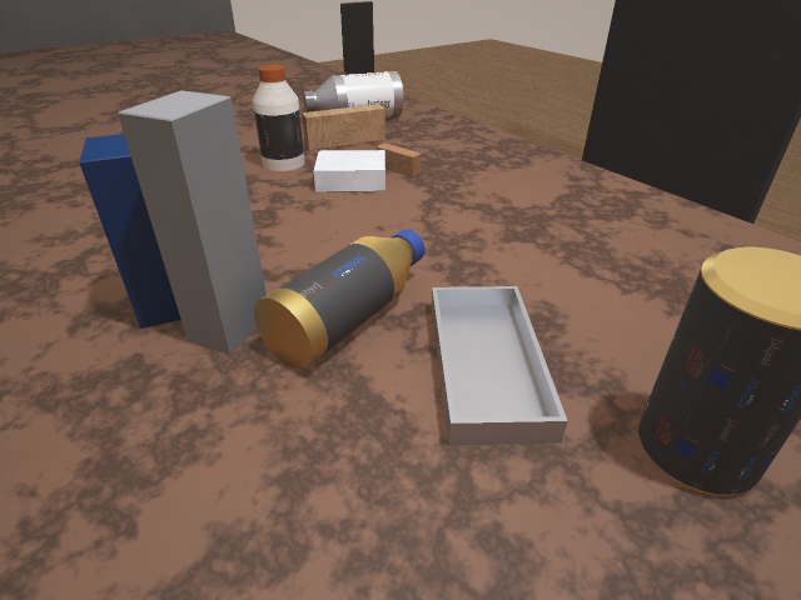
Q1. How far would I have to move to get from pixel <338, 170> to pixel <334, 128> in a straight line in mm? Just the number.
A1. 153

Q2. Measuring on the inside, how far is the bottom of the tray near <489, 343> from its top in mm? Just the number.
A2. 16

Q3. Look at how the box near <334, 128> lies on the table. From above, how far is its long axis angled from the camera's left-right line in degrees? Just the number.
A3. 23

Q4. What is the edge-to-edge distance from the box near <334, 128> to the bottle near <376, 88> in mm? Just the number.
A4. 52

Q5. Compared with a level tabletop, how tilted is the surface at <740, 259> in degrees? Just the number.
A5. 0

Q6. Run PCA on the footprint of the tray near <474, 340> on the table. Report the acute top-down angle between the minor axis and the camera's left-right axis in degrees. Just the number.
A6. 2

